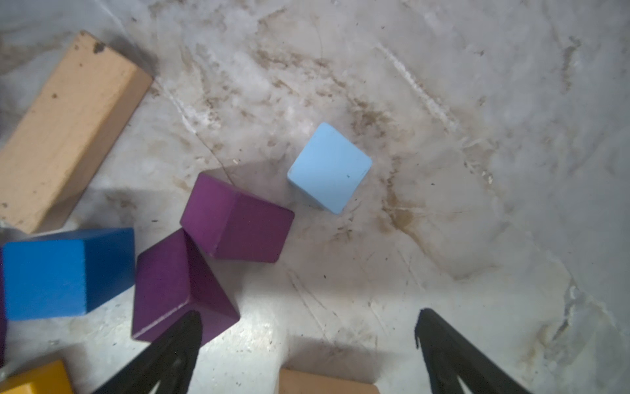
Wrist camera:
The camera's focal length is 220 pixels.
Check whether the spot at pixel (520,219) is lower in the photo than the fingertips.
No
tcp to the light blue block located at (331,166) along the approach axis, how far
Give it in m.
0.034m
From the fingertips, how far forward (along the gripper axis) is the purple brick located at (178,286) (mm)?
10mm
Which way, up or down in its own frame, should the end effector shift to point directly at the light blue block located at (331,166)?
Up
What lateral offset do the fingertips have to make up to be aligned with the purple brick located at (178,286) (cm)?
Left by 6.1cm
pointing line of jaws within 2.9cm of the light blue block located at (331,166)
No
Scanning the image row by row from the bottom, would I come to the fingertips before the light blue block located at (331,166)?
Yes
